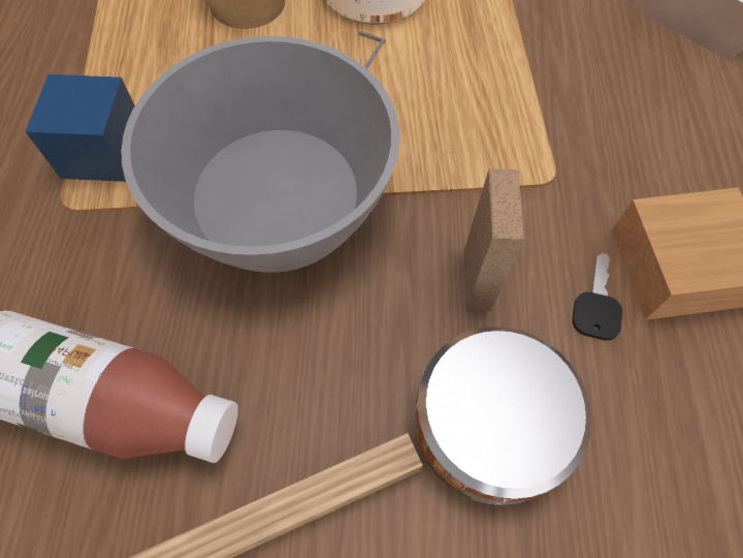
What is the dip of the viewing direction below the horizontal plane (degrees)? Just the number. 63
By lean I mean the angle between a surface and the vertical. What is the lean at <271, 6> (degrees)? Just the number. 4
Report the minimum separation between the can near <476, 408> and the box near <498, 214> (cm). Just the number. 2.2
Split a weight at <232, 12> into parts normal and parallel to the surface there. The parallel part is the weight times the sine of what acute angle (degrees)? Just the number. 86
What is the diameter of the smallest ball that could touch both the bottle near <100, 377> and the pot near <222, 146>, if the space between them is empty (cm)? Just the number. 5.6
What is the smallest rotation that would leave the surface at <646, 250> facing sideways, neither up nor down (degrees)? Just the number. 1
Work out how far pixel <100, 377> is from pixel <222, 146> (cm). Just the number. 17.6
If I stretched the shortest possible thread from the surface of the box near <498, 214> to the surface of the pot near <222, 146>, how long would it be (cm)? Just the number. 4.8
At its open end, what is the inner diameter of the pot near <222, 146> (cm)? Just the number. 14.1
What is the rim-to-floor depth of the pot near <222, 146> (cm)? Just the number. 5.6
